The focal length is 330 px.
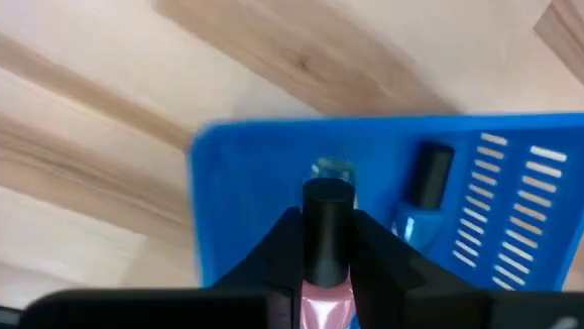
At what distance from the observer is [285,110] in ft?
0.468

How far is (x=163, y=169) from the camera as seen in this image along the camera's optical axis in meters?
0.139

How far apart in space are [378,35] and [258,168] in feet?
0.256

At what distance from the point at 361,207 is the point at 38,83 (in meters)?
0.148

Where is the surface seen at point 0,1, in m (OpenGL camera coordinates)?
(-0.096, 0.054, -0.107)

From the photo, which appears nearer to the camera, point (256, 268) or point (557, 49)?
point (256, 268)

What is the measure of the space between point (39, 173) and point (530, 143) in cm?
20.8

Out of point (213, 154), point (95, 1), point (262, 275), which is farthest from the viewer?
point (95, 1)

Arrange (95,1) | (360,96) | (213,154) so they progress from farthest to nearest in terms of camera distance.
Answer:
(360,96)
(95,1)
(213,154)

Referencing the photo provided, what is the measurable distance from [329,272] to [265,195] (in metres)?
0.069

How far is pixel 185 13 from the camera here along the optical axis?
0.396 ft

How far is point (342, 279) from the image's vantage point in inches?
3.62

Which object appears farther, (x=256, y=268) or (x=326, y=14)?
(x=326, y=14)

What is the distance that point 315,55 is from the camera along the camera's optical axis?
0.451ft

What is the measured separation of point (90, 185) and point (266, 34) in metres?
0.095

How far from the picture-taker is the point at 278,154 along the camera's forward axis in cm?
14.7

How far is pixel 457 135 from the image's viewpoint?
168mm

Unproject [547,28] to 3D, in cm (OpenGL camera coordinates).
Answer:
(12.7, 6.7, -15.9)

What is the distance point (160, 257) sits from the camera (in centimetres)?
15.4

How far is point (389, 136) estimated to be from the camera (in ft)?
0.520

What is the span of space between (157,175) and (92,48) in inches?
2.11

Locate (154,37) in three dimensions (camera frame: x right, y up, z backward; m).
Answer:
(-0.051, 0.047, -0.121)
